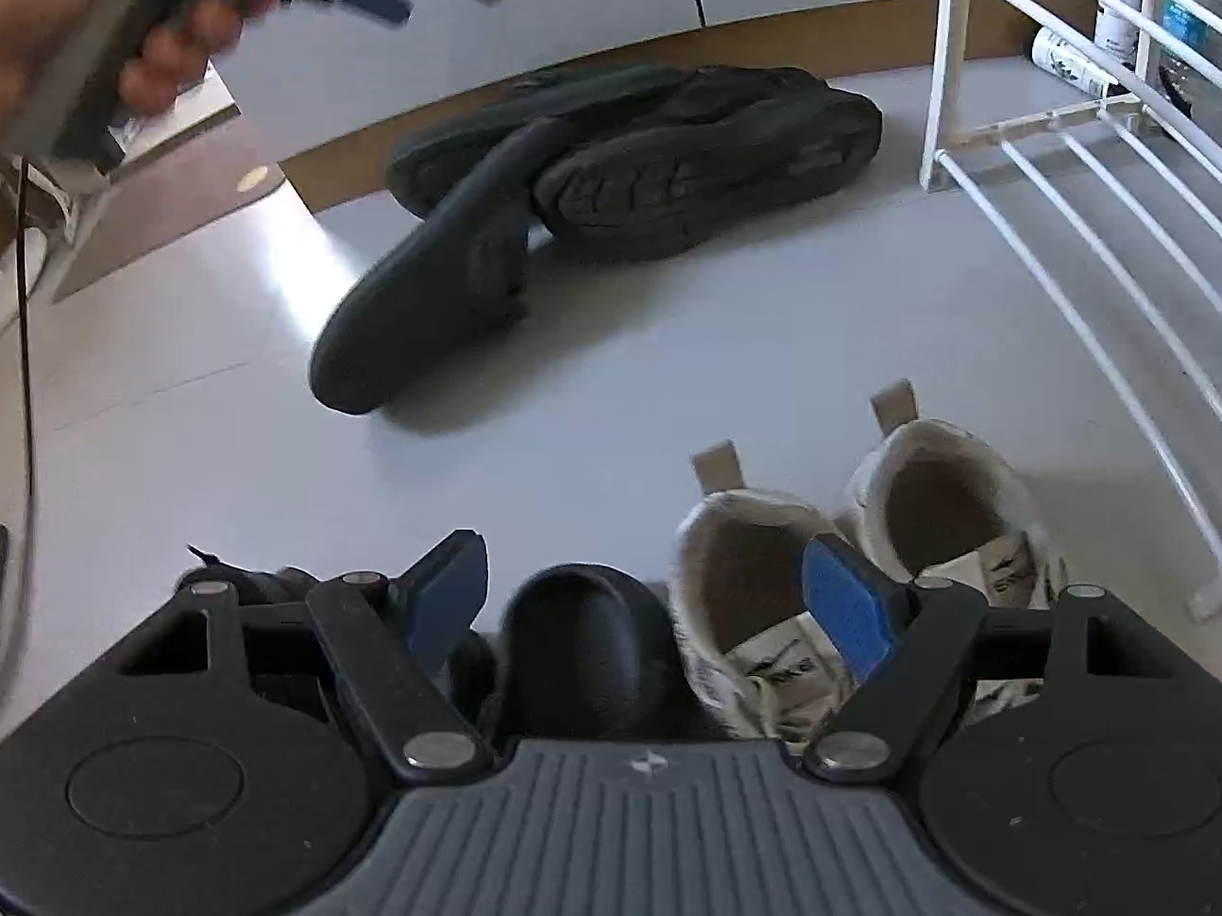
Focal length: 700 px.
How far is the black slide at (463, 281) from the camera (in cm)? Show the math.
Actual size ≈ 10.1 cm
Edges: (414, 231), (507, 326)
Size in the image = sqrt((507 - 414)^2 + (326 - 231)^2) = 133 px
Depth = focal length * actual size / size in the image = 700 * 10.1 / 133 = 53.2 cm
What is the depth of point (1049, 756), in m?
0.05
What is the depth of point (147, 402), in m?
0.64
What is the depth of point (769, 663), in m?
0.28
